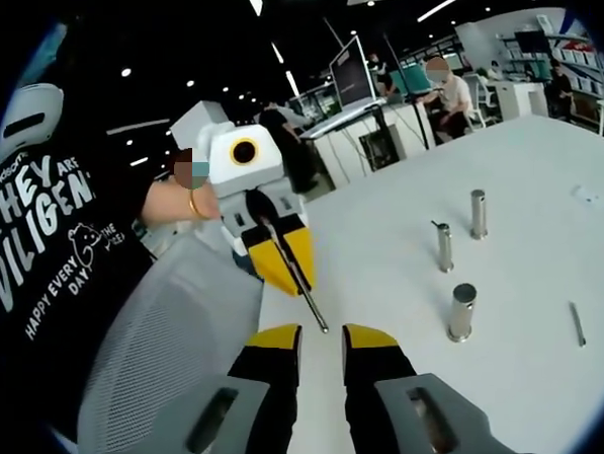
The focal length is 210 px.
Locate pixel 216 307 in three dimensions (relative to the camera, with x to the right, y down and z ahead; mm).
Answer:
(-136, 126, 302)

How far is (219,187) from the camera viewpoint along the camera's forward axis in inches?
7.80

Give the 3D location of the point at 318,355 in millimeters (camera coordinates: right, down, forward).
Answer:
(17, 140, 204)

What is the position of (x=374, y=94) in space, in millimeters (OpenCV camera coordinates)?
(218, -405, 539)

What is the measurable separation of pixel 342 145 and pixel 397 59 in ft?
3.17

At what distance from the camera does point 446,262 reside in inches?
7.90

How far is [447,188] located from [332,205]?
0.884ft

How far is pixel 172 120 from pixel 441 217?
5.11m

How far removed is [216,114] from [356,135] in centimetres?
337.9

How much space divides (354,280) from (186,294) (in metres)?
0.25

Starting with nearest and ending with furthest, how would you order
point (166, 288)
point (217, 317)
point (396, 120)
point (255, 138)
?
point (255, 138), point (166, 288), point (217, 317), point (396, 120)

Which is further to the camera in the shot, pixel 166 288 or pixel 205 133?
pixel 166 288

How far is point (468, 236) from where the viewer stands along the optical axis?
22.6cm

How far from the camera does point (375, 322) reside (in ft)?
0.68

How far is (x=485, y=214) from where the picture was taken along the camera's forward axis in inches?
7.65

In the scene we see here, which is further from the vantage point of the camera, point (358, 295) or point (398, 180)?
point (398, 180)

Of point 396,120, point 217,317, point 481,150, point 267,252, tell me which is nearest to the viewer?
point 267,252

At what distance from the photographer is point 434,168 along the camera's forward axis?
1.381 ft

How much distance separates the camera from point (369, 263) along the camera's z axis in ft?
0.95

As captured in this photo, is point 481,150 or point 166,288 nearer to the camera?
point 166,288

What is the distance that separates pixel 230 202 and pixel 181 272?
169 millimetres

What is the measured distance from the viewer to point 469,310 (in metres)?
0.11

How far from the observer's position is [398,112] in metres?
1.67
